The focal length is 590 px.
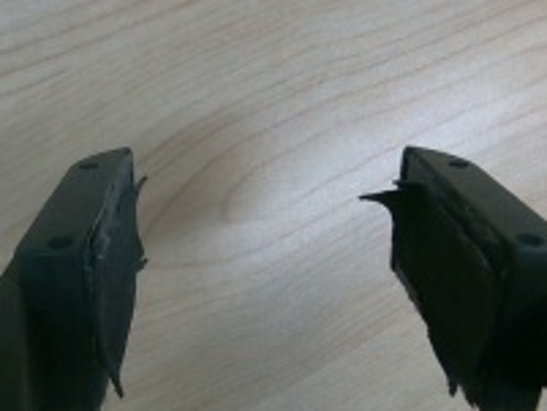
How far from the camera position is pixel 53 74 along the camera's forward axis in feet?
0.402

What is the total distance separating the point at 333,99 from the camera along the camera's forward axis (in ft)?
0.470

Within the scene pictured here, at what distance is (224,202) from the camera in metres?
0.138

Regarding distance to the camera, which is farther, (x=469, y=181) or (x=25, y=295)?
(x=469, y=181)

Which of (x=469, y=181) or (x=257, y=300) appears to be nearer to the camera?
(x=469, y=181)

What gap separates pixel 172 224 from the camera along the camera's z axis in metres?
0.135

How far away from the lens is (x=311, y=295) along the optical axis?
14.8 centimetres

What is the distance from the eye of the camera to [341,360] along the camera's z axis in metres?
0.153

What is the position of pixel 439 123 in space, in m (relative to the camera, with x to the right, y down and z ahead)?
(0.041, -0.021, 0.153)

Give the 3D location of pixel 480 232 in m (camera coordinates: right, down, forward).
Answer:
(0.028, 0.004, 0.085)

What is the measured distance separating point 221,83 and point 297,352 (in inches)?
2.70

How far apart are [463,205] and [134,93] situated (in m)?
0.075

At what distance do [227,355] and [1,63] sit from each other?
0.274ft

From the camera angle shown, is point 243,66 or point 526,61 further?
point 526,61

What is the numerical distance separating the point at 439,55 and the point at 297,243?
2.31 inches

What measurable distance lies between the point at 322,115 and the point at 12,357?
9.8cm

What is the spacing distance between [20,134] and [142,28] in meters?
0.035

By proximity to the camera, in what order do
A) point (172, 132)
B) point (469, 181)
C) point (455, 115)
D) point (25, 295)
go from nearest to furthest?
1. point (25, 295)
2. point (469, 181)
3. point (172, 132)
4. point (455, 115)

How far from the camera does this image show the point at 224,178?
13.7 cm

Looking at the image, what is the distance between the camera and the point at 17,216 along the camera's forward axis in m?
0.124

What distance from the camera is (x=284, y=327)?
0.481 feet

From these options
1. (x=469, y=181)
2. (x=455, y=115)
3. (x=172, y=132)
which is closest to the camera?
(x=469, y=181)

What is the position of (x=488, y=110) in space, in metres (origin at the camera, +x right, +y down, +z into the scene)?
(0.055, -0.025, 0.157)
